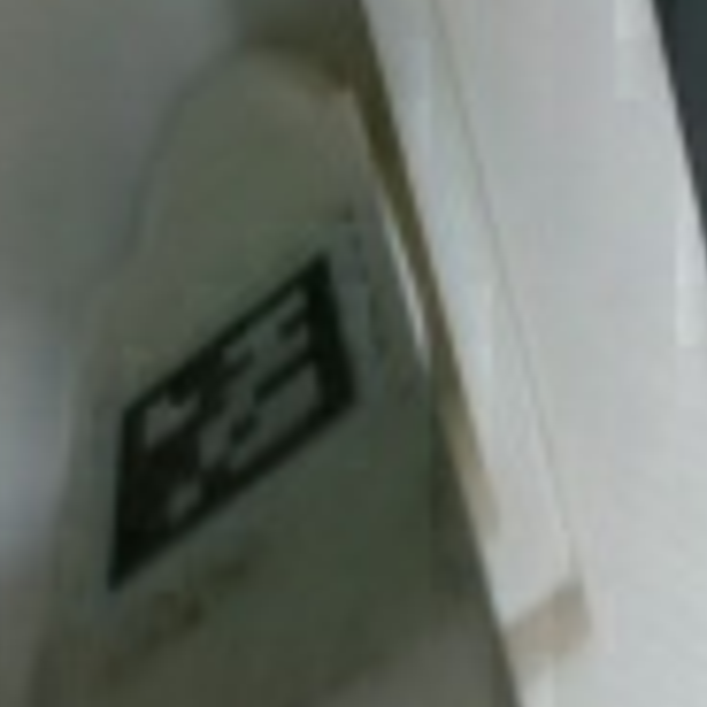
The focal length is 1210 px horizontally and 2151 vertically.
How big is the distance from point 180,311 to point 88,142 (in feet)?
0.136

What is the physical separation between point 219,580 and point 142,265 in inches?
2.21

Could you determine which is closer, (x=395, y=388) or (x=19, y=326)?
(x=395, y=388)

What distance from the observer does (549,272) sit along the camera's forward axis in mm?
136

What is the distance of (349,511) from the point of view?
0.081 m

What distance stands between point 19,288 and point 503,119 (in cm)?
6.7

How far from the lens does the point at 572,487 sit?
0.141 m

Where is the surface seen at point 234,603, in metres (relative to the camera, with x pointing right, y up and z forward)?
(-0.008, -0.009, 0.080)

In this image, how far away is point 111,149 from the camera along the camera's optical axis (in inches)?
6.15

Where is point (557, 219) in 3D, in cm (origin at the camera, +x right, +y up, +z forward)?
(2.2, 0.8, 13.5)

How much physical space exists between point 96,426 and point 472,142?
4.5 cm

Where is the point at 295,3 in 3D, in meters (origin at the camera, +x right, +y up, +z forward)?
(-0.007, 0.025, 0.156)

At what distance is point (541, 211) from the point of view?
13.5 cm

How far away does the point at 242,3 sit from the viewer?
0.155 meters

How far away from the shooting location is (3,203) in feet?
0.511

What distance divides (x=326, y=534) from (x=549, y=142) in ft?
0.201

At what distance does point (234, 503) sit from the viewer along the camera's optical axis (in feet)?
0.292

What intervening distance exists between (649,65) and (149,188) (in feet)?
0.203

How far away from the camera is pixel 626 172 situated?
13.5cm
